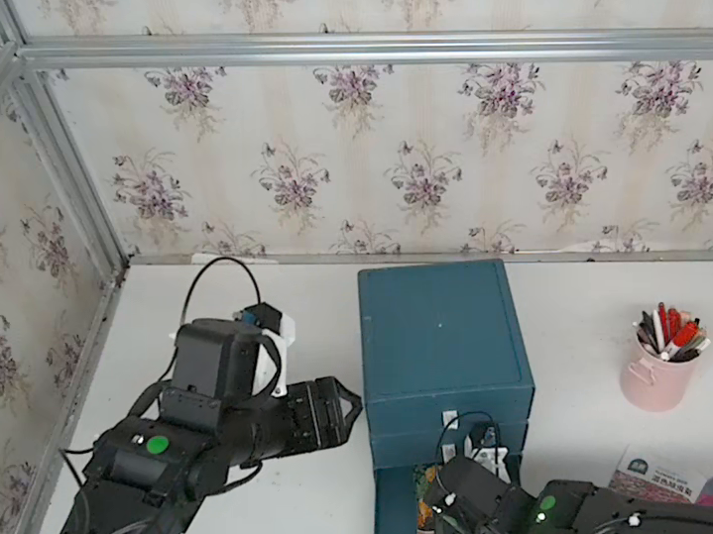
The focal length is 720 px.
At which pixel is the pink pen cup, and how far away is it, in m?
(654, 383), 0.973 m
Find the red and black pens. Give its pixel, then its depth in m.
(662, 330), 1.001 m
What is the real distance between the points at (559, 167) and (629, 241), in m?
0.203
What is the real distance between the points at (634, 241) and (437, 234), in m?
0.342
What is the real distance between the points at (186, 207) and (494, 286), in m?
0.578
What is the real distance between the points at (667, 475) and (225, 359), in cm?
63.4
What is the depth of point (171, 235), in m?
1.224
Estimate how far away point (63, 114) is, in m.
1.039
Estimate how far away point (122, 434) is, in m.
0.524
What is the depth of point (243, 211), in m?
1.186
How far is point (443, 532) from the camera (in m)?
0.788
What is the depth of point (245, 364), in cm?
58.6
